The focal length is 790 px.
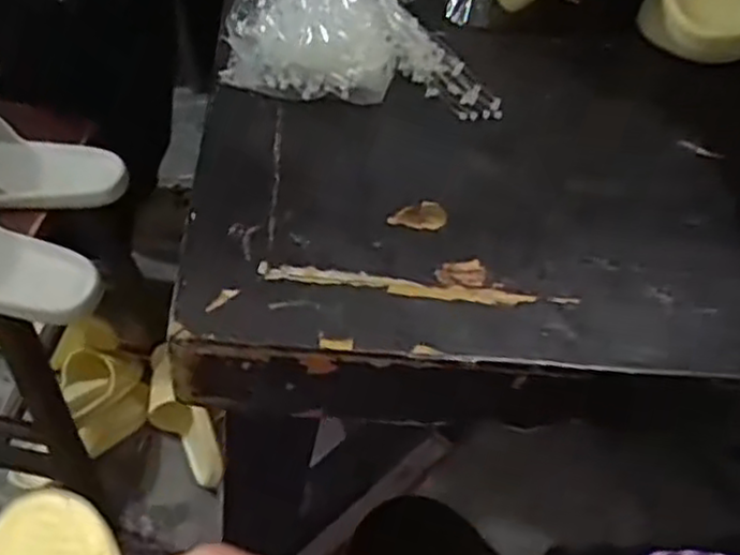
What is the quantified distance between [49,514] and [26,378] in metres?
0.611

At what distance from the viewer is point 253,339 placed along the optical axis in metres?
0.349

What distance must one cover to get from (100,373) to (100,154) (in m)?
0.505

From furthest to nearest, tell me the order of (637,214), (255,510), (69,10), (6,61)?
1. (6,61)
2. (69,10)
3. (255,510)
4. (637,214)

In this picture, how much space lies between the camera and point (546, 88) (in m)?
0.520

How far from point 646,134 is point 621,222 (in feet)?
0.286

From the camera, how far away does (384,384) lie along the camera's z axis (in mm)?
370

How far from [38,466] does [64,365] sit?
0.826 feet

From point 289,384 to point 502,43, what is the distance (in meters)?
0.300

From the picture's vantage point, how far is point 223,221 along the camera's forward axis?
1.296 ft

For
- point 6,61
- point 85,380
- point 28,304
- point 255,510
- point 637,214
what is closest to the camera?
point 637,214

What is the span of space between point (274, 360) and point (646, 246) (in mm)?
205

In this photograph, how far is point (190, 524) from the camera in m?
1.188

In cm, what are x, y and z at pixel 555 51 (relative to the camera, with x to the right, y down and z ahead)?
(12.3, -15.1, 55.0)

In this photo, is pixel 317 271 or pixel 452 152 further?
pixel 452 152

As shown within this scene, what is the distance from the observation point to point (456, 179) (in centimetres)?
44.6

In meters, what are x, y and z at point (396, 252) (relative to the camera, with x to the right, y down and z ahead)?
(0.013, -0.012, 0.397)

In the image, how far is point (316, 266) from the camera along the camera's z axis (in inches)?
15.09

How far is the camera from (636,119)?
0.508 m

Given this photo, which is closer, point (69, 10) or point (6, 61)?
point (69, 10)

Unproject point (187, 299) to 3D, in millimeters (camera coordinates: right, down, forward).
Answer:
(-85, 10, 357)

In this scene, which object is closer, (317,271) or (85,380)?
(317,271)

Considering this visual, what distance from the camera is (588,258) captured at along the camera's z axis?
16.40 inches
